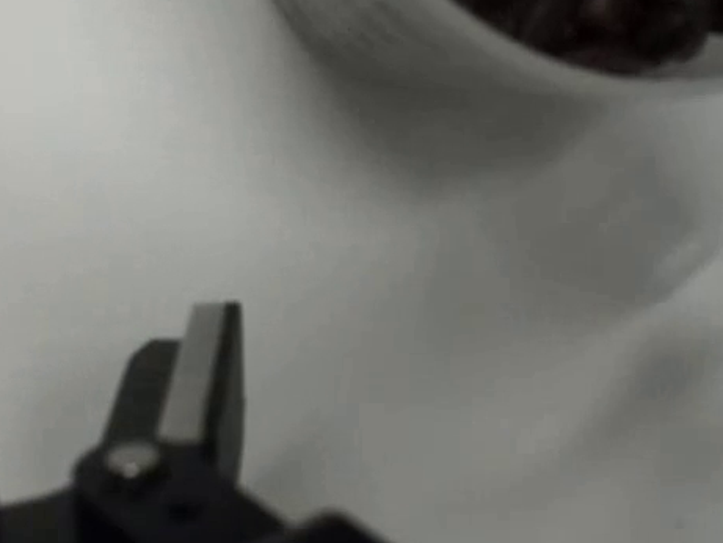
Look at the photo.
Q: I wonder if point (675, 2) is further away from the camera than point (441, 294).
A. No
B. Yes
A: A. No
Q: I wonder if point (720, 29) is further away from the camera than point (41, 484).
A. Yes
B. No
A: B. No
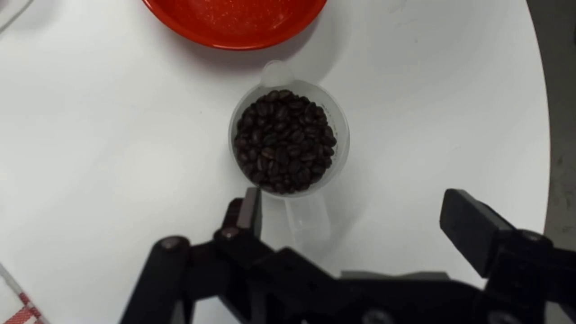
Q: I wonder if point (237, 109) is further away from the camera than point (91, 120).
A. No
B. Yes
A: A. No
Q: I wonder if point (281, 187) is further away from the camera than point (466, 250).
A. Yes
B. No
A: A. Yes
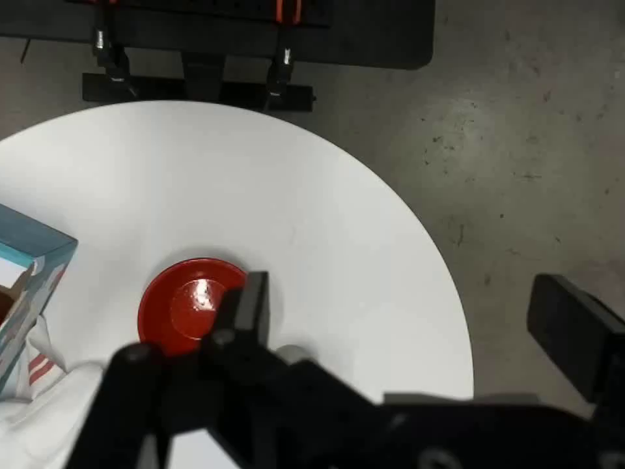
Q: I wonder if point (510, 146) is further away from the camera than the red bowl at (186, 303).
A. Yes
B. No
A: A. Yes
Q: I wonder if point (531, 19) is further away from the camera than point (383, 20).
A. No
B. Yes
A: B. Yes
